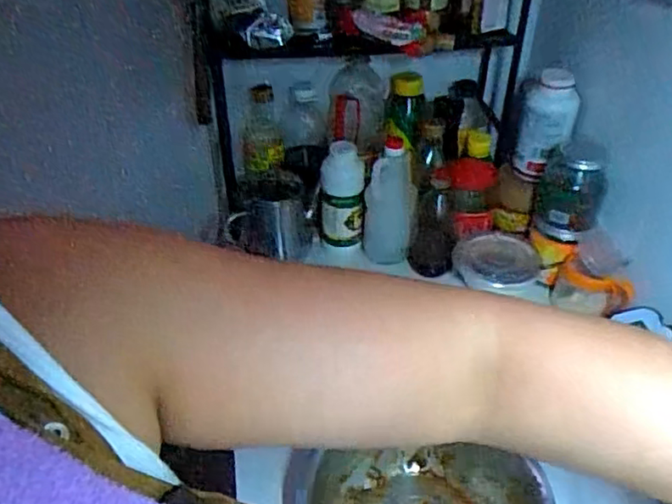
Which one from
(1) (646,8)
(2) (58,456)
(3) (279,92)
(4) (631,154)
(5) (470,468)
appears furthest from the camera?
(3) (279,92)

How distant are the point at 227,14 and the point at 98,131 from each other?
0.868 ft

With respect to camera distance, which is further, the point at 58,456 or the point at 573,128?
the point at 573,128

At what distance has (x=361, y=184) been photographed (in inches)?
39.21

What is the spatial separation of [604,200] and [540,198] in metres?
0.118

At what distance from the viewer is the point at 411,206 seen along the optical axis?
0.998 m

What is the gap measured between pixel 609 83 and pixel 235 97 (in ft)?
1.864

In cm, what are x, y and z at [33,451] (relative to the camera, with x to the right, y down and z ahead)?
(-9.8, 6.5, 19.5)

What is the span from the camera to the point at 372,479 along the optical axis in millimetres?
717

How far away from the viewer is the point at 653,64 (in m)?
0.827

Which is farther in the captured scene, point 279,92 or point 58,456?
point 279,92

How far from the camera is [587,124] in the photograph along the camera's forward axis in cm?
92.2

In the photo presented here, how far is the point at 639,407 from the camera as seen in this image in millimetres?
288

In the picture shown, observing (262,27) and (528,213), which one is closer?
(262,27)

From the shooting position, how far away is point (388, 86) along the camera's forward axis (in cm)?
104.8

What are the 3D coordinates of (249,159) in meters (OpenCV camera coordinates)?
(-0.146, -0.156, 1.022)

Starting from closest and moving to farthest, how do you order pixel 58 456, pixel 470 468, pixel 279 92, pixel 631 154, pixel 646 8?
pixel 58 456 < pixel 470 468 < pixel 646 8 < pixel 631 154 < pixel 279 92

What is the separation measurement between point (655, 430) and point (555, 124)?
29.26 inches

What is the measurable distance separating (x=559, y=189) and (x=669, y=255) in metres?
0.180

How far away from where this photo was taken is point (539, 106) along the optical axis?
0.953 m

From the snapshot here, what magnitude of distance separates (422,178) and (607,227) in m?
0.287

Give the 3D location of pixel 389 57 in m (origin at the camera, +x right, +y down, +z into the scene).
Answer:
(0.087, -0.314, 0.970)

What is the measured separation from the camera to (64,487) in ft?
0.647
